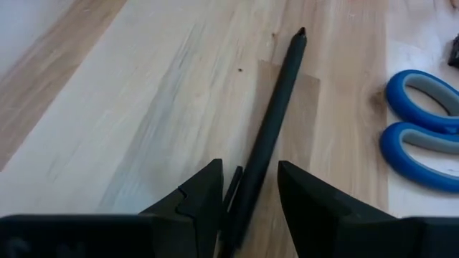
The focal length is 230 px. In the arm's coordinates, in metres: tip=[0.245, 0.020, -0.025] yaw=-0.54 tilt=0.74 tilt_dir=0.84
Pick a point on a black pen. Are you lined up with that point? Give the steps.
Black pen: pixel (276, 107)
Where the gripper would land if lowered vertically: (252, 172)
Offset right in the image ≈ 0.007 m
Offset up in the image ≈ 0.025 m
Image right, in the arm's axes = (cos(yaw), sin(yaw)) = (cos(-0.54), sin(-0.54)) = (0.858, -0.514)
Image up, in the arm's axes = (-sin(yaw), cos(yaw)) = (0.514, 0.858)
Move = offset right * image right + offset up * image up = 0.007 * (0.858, -0.514) + 0.025 * (0.514, 0.858) = (0.019, 0.018) m
Goal = tip + move = (0.245, 0.020) + (0.019, 0.018) = (0.264, 0.038) m
Length of the move = sqrt(0.019^2 + 0.018^2) = 0.026 m
Lined up (within 0.02 m)? 0.026 >= 0.02, so no
